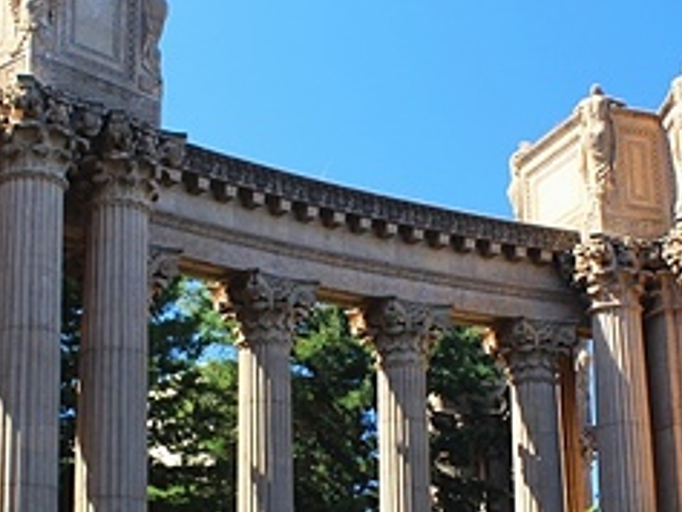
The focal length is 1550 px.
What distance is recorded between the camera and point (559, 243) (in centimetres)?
3987

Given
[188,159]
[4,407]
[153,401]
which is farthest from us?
[153,401]

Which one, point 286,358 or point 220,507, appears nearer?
point 286,358

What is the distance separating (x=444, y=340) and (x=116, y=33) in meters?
23.1

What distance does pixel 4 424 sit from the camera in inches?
1084

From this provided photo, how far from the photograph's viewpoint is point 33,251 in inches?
1122

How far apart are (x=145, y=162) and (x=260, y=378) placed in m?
6.70

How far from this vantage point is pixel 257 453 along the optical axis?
34.2 metres

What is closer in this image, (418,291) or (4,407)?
(4,407)

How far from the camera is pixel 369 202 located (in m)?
37.7

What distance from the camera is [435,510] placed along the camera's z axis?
5025 cm

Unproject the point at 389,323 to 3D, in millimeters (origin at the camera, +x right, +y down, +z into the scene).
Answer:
(1182, 1639, 37429)

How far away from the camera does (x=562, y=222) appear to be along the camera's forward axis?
135 ft

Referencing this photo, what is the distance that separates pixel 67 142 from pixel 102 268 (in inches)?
97.2

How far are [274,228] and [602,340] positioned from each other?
343 inches

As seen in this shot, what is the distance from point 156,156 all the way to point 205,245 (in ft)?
14.6

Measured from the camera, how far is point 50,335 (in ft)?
92.7

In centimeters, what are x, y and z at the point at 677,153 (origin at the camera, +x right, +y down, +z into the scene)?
(837, -253, 3873)

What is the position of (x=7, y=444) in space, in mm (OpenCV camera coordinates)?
(-5900, 3335, 27363)

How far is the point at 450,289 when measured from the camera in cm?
3871

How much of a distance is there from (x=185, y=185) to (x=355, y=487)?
18.2m

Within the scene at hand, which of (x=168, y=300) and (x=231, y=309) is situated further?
(x=168, y=300)

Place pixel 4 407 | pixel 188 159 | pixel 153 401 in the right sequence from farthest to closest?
pixel 153 401 → pixel 188 159 → pixel 4 407
